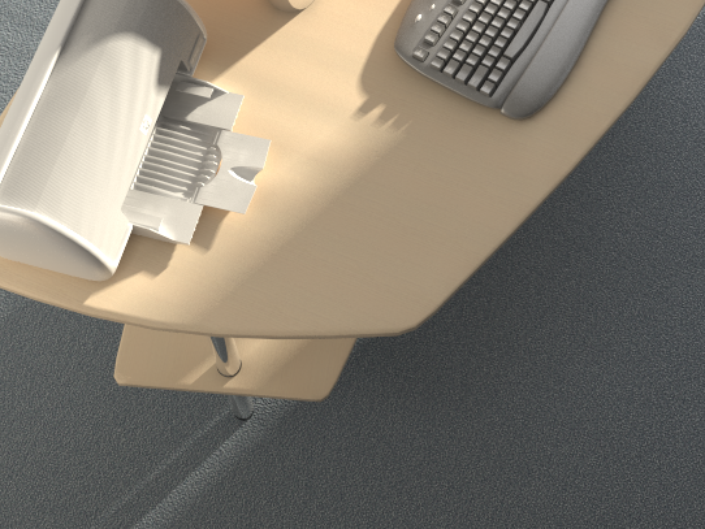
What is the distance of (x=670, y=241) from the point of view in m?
2.46

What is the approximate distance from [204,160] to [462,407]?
2.85 ft

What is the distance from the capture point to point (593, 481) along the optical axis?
2.25m

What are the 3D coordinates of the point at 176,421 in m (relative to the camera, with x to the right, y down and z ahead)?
(-0.35, 0.31, 2.31)

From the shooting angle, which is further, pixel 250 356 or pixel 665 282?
pixel 665 282

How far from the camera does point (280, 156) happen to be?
1.72 m

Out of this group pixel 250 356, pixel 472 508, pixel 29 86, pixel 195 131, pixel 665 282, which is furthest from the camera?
pixel 665 282

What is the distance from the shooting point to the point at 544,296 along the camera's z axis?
241cm

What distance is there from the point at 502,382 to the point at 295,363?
0.49 m

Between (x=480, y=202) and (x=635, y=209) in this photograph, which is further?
(x=635, y=209)

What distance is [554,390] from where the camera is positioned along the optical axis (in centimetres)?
233

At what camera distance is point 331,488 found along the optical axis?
2.25 meters

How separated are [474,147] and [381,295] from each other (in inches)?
10.9

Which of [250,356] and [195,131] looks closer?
[195,131]

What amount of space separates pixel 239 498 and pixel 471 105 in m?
0.94

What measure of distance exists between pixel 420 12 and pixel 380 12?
7cm

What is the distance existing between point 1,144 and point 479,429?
1.14 metres

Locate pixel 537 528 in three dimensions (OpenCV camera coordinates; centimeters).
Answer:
(35, 50, 222)

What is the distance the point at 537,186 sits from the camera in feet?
5.55

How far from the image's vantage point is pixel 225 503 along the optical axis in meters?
2.24

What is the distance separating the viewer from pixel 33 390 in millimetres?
2337

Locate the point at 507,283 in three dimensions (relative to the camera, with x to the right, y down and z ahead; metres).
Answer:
(0.33, 0.04, 2.42)

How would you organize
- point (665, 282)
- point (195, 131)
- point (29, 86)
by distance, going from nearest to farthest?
1. point (29, 86)
2. point (195, 131)
3. point (665, 282)
